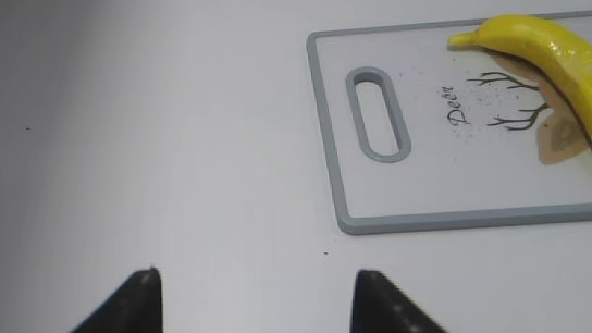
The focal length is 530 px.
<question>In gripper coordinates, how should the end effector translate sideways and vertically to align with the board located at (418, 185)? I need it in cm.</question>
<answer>12.4 centimetres right, 7.8 centimetres down</answer>
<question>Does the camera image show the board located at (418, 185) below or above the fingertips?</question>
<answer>above</answer>
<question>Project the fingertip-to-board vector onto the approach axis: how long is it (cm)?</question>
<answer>26.8 centimetres</answer>
